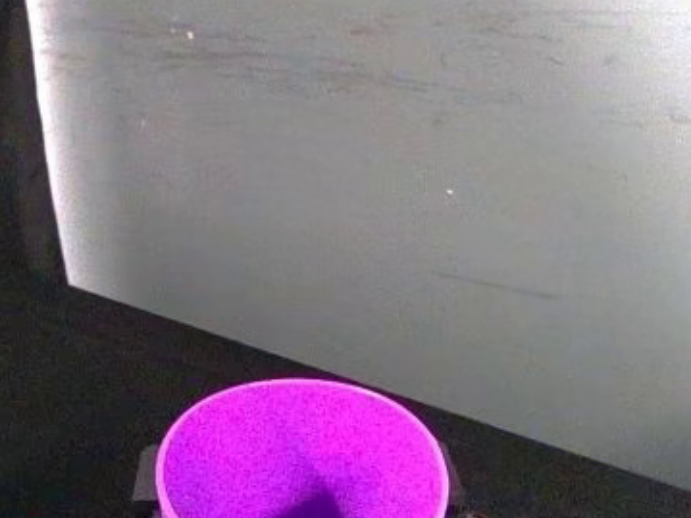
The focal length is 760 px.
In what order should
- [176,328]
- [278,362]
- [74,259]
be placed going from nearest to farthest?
[278,362] → [176,328] → [74,259]

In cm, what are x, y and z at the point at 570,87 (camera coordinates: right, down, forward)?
(19.3, -14.9, 67.6)

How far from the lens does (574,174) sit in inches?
27.68

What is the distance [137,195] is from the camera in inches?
38.41

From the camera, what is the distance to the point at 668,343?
72.2 centimetres

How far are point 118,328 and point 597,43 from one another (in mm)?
457

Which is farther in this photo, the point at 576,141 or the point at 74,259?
the point at 74,259

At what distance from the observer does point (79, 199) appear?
103.8cm

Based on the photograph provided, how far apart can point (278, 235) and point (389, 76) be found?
239 millimetres

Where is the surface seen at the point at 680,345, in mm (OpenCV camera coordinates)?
(291, 74, 719)

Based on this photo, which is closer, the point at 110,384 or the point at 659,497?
the point at 659,497

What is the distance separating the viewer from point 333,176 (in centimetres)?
81.9

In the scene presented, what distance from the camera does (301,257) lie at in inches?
34.69

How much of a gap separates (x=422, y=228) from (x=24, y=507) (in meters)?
0.49

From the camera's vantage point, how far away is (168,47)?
865 mm

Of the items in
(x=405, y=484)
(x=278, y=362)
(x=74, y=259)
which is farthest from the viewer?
(x=74, y=259)

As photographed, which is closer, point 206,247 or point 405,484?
point 405,484

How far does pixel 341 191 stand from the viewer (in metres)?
0.82

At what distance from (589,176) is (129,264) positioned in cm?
61.8

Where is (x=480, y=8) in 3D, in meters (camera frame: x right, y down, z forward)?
(0.120, -0.225, 0.685)

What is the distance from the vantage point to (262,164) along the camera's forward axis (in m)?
0.86

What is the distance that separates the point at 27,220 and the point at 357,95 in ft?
1.52

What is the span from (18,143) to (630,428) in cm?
75.5
